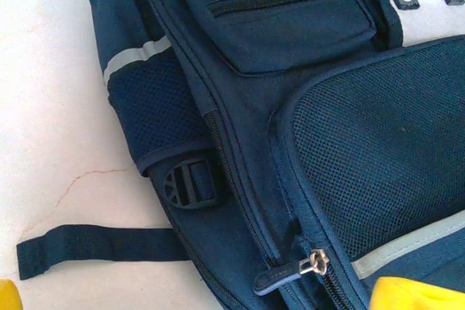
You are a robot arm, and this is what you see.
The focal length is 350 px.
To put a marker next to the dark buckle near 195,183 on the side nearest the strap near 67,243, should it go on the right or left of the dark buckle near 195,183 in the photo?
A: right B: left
B
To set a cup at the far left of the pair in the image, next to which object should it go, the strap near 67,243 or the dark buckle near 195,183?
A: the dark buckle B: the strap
B
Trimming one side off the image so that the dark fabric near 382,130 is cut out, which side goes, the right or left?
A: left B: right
B
